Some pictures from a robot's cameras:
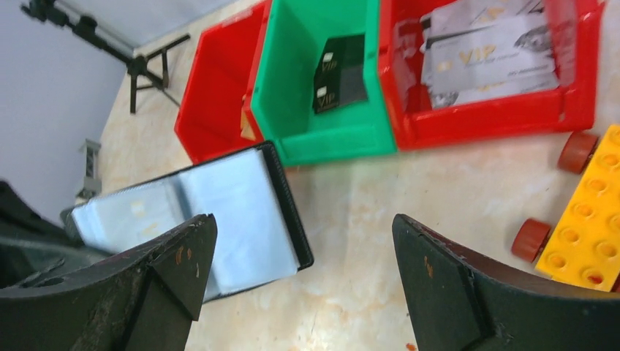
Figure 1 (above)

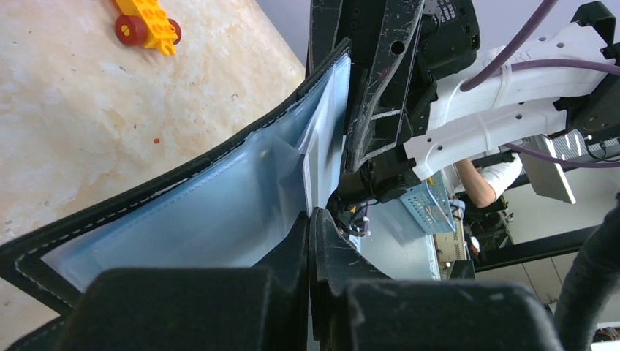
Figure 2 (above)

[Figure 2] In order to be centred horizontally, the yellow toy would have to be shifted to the right.
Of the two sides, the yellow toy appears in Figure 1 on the right.
